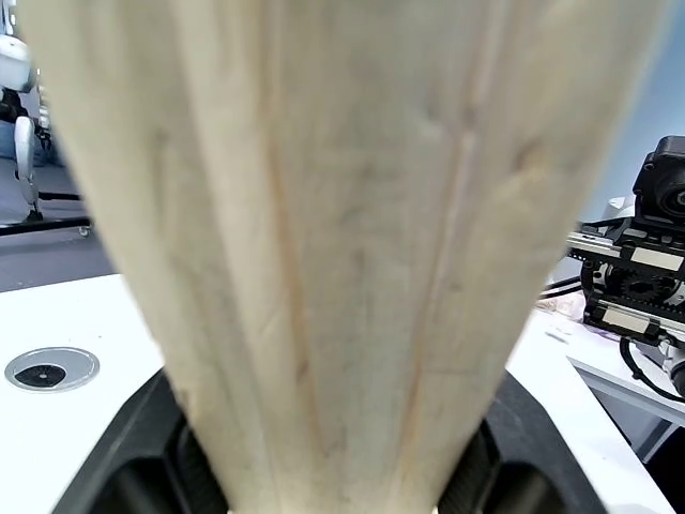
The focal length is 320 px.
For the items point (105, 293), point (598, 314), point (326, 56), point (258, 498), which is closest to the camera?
point (326, 56)

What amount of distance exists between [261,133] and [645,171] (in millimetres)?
207

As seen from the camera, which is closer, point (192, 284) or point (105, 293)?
point (192, 284)

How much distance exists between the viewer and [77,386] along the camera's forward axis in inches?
10.00

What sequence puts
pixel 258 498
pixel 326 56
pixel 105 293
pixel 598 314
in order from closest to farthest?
1. pixel 326 56
2. pixel 258 498
3. pixel 598 314
4. pixel 105 293

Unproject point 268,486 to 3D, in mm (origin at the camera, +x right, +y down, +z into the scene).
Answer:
(-14, 39, 62)

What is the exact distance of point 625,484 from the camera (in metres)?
0.358

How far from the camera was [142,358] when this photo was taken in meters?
0.306

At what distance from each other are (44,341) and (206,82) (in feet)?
1.189

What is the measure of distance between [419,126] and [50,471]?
0.274m

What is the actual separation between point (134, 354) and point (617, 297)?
0.377m

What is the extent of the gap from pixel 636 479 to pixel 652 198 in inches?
15.49

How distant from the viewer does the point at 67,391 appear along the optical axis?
247mm

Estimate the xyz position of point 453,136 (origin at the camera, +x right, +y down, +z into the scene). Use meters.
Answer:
(0.011, -0.015, 0.034)

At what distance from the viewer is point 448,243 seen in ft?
0.126

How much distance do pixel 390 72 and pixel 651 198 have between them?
0.200 meters

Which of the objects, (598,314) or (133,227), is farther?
(598,314)

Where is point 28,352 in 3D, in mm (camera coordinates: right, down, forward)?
(-259, 59, 266)

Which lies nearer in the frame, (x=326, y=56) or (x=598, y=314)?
(x=326, y=56)

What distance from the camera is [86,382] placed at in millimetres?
260

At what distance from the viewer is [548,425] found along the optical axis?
5.5cm

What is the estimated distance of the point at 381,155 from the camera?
35 mm

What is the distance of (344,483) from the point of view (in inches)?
2.43
